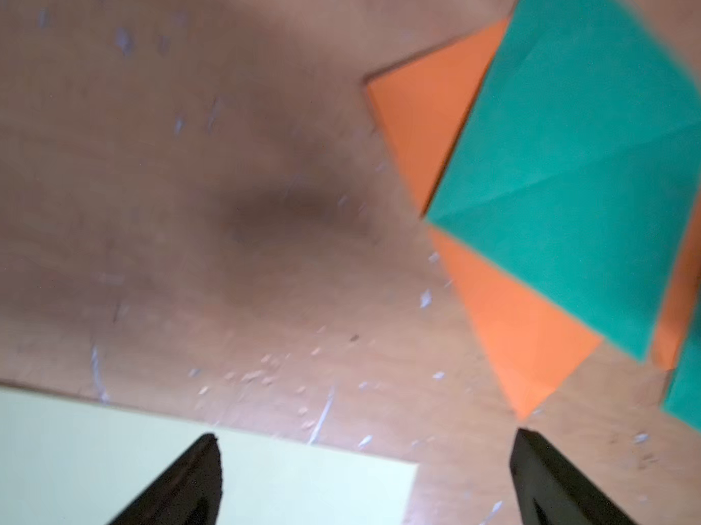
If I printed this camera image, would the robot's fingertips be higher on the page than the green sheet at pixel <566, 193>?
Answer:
No.
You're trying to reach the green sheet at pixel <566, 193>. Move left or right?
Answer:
The green sheet at pixel <566, 193>? right.
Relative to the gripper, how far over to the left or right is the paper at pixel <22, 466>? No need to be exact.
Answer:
That's 13 centimeters to the left.
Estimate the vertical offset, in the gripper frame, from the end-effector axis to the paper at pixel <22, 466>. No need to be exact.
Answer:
4 centimeters down in the tool frame.
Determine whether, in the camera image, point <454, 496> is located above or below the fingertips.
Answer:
Point <454, 496> appears below the fingertips in the camera image.
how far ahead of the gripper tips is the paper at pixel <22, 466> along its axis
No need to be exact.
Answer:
2 centimeters.
